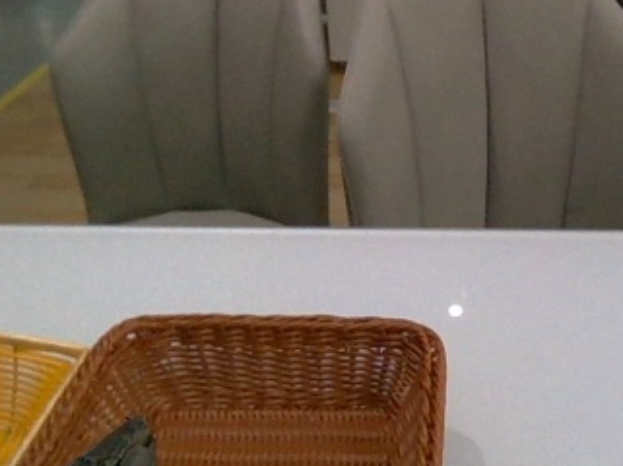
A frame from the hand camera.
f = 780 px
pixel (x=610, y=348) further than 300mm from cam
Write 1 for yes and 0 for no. 1
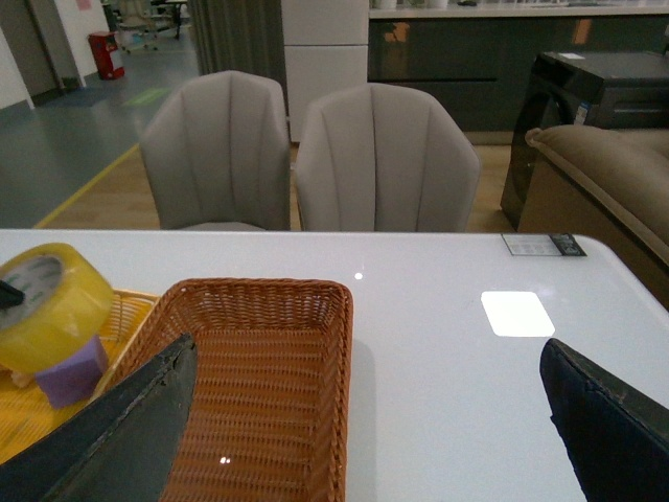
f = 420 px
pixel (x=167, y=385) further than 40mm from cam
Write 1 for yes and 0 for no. 1
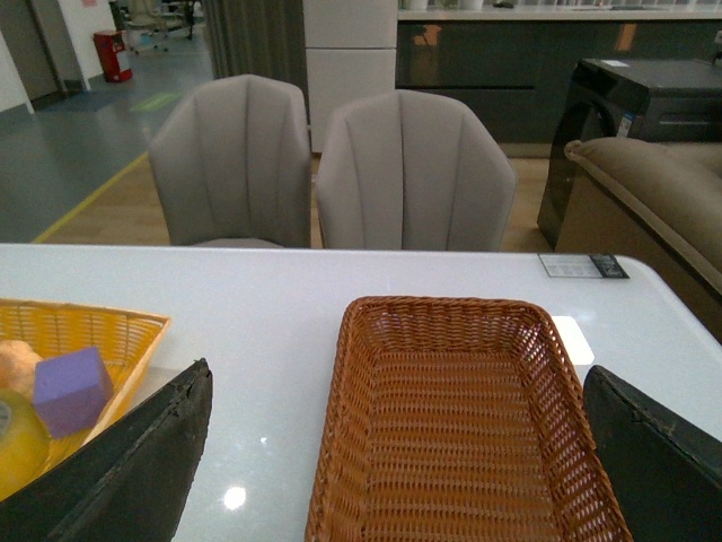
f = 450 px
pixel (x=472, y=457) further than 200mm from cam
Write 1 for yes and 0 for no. 1
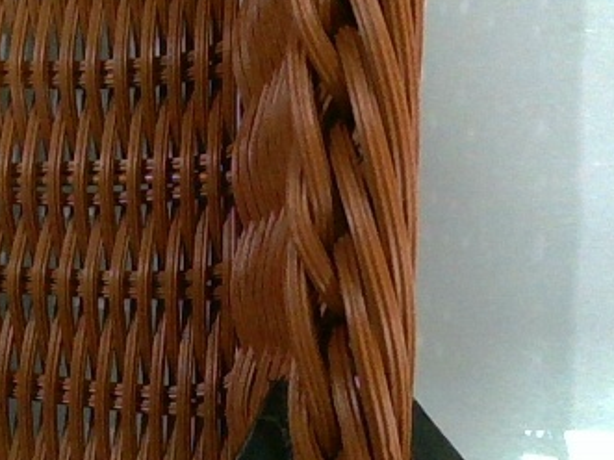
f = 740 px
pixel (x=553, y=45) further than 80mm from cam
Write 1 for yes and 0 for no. 1
